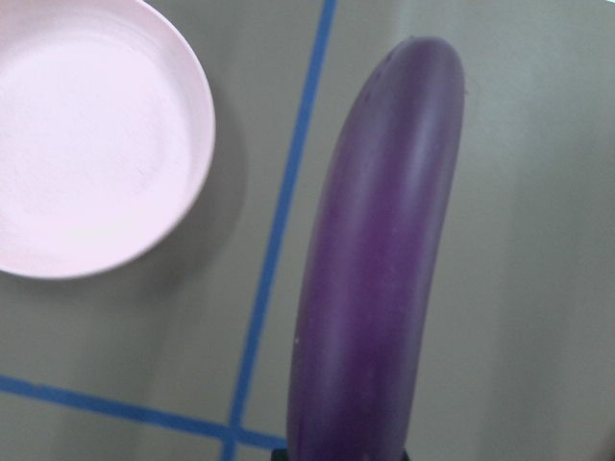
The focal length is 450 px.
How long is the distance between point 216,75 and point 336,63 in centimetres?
9.2

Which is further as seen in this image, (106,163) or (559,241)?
(559,241)

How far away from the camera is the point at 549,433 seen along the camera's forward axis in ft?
1.08

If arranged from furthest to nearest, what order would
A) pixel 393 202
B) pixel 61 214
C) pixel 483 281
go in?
pixel 483 281, pixel 61 214, pixel 393 202

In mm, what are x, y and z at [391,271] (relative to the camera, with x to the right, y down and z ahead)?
(16, 8, 88)

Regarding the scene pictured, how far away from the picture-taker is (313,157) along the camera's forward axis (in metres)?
0.33

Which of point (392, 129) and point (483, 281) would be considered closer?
point (392, 129)

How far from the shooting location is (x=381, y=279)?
0.09m

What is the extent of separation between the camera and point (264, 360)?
316 millimetres

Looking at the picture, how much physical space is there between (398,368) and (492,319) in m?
0.27

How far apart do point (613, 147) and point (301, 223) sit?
0.855 feet

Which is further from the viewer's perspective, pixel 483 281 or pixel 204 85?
pixel 483 281

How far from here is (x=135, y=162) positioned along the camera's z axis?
318 millimetres

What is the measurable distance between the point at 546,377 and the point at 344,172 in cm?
31.7

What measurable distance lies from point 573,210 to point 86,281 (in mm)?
368

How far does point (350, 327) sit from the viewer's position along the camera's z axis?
8.8 cm

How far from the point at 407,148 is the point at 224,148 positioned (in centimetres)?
25.6

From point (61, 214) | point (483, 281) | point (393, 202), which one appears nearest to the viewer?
point (393, 202)

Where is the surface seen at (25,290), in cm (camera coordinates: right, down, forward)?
(-19.5, 4.0, 30.8)

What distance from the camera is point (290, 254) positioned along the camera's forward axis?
32.4cm

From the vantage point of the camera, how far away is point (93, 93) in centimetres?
32.1

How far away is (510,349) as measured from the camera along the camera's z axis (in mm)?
333

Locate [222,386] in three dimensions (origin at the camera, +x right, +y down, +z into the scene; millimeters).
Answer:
(-59, 108, 312)
